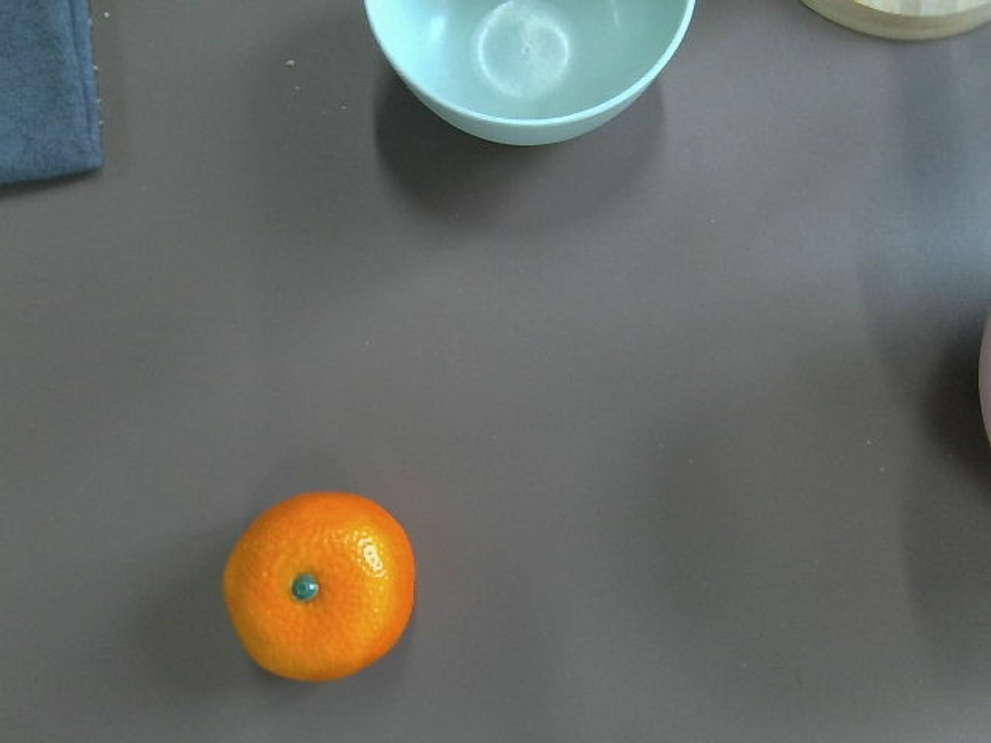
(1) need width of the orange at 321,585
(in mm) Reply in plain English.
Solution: Side to side, the width of the orange at 321,585 is about 71 mm.
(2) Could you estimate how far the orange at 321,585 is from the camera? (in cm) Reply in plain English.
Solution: The range from the camera to the orange at 321,585 is 25.8 cm.
